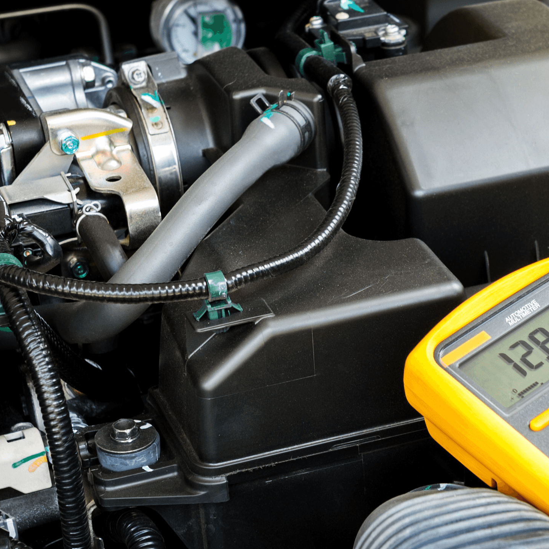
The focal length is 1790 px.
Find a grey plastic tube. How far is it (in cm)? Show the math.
Location: (188, 224)
Opposite edges: (68, 340), (307, 113)
Size in pixels = √((307 − 68)² + (340 − 113)²) = 330 px
True size ≈ 14.2 cm
Depth = focal length × true size / size in pixels = 1790 × 14.2 / 330 = 77.0 cm
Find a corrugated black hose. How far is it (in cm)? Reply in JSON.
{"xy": [241, 275], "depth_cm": 72.6}
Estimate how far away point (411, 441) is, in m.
0.768
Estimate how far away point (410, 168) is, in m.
0.794
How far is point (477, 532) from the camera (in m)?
0.662
